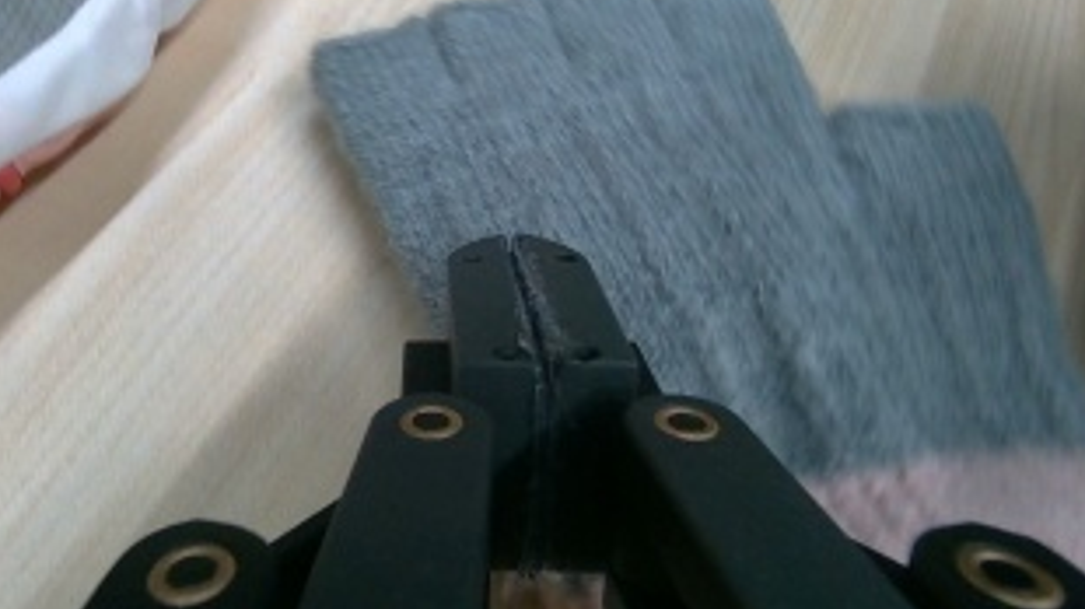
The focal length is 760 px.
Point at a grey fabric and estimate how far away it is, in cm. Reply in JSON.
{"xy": [586, 113], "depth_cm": 14.7}
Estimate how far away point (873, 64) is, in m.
0.183
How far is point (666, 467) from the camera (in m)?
0.064
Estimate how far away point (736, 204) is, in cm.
13.9
